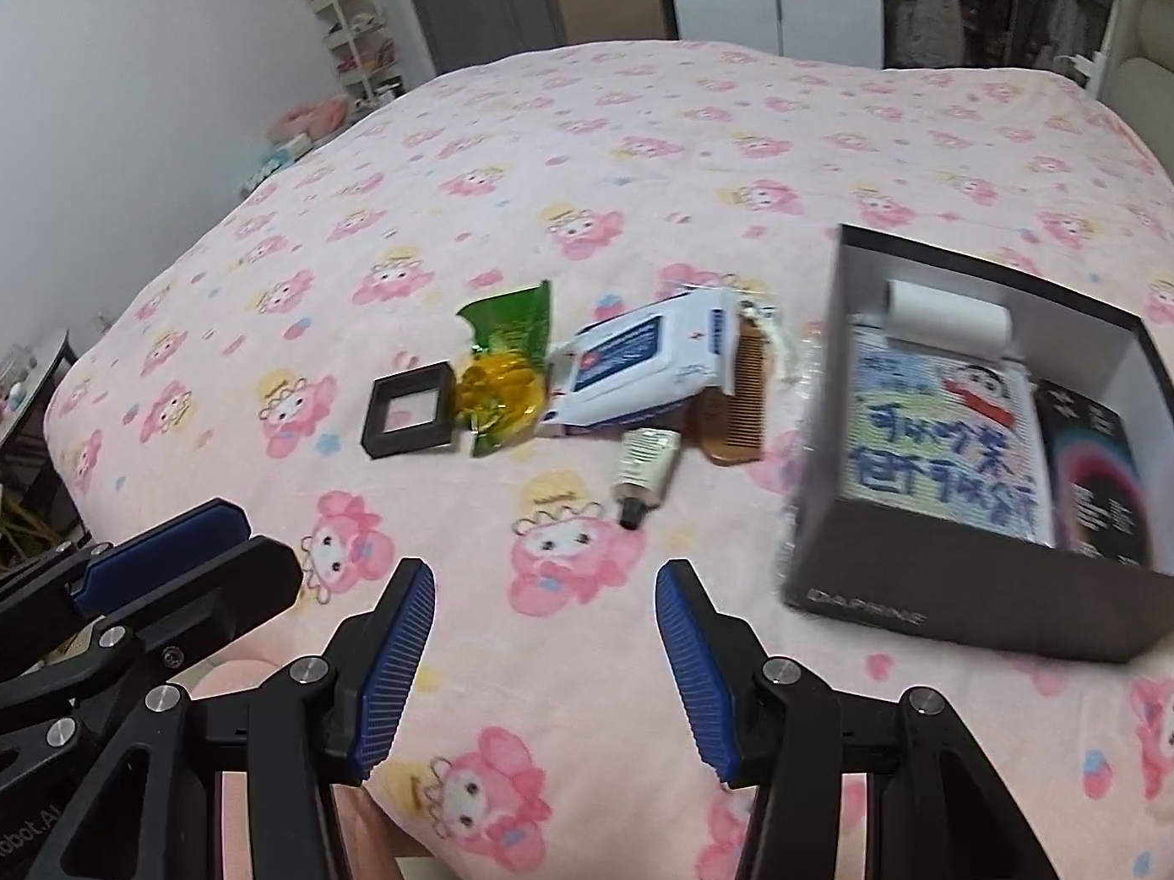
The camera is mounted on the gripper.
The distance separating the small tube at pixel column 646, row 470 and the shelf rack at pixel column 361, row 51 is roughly 261.6 centimetres.
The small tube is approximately 3.2 centimetres in width.
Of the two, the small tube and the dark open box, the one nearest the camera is the dark open box.
